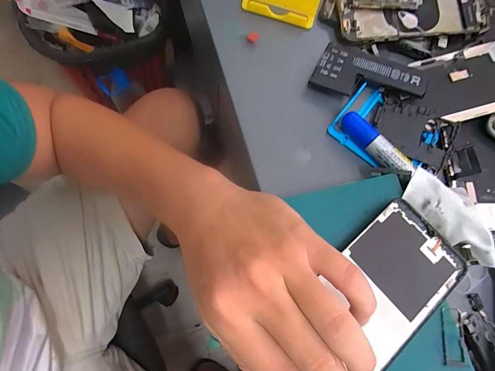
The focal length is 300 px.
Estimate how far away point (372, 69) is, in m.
0.270
